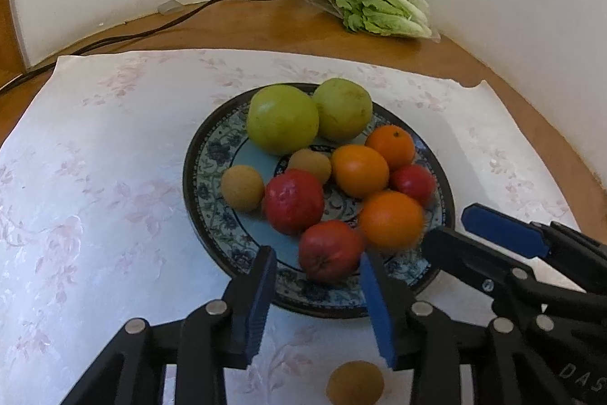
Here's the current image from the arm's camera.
Question: Viewing this photo on a small screen that starts at the top and scrolls down, which of the yellow fruit at column 241, row 186 or the red apple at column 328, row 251 comes into view first?
Answer: the yellow fruit

Question: With y measured upward from the image's bottom edge, which of the yellow fruit at column 241, row 186 or the red apple comes first when sorting by y ascending?
Answer: the red apple

